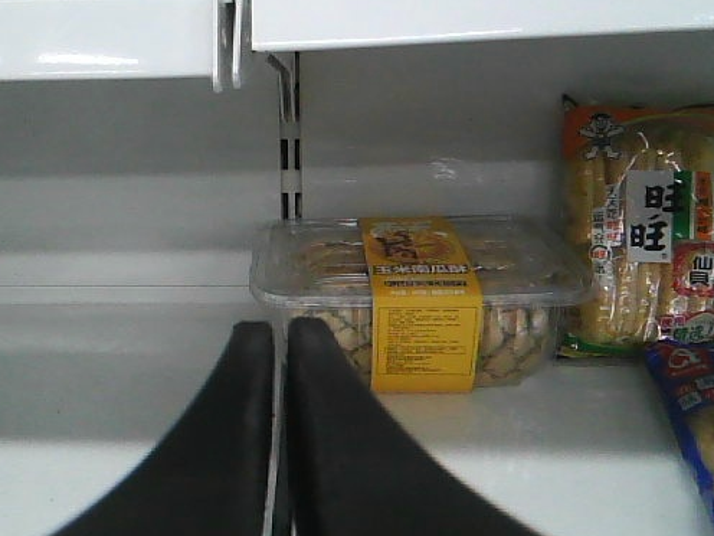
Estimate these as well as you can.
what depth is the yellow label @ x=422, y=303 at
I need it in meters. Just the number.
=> 0.491
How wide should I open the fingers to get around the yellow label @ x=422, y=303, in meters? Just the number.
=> 0.075
